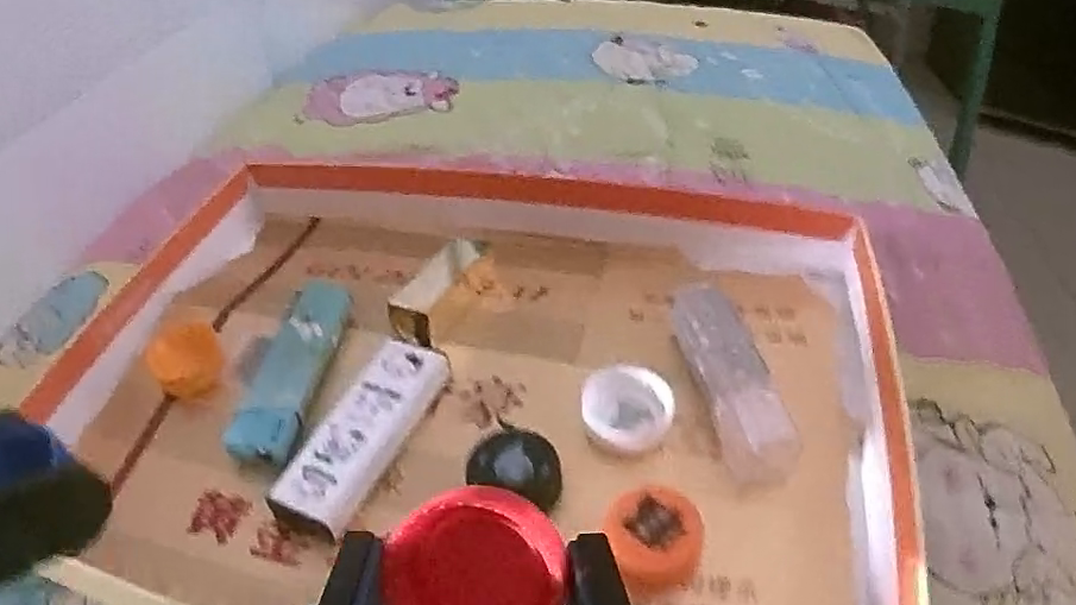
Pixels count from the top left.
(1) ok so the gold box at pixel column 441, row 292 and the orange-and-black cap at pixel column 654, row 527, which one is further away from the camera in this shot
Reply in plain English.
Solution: Seen from the camera, of the gold box at pixel column 441, row 292 and the orange-and-black cap at pixel column 654, row 527 the further one is the gold box.
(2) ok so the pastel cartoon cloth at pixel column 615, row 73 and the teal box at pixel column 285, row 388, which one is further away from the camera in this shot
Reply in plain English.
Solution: Seen from the camera, of the pastel cartoon cloth at pixel column 615, row 73 and the teal box at pixel column 285, row 388 the further one is the pastel cartoon cloth.
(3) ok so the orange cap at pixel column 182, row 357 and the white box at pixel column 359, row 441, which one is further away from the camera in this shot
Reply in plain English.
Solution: Seen from the camera, of the orange cap at pixel column 182, row 357 and the white box at pixel column 359, row 441 the further one is the orange cap.
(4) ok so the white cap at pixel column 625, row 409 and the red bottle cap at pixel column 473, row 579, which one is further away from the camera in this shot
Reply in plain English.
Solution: Seen from the camera, of the white cap at pixel column 625, row 409 and the red bottle cap at pixel column 473, row 579 the further one is the white cap.
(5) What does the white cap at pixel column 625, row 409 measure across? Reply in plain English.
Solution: The estimated width of the white cap at pixel column 625, row 409 is 3.1 cm.
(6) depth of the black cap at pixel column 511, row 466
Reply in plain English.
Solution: The distance between the lens and the black cap at pixel column 511, row 466 is 22.0 cm.
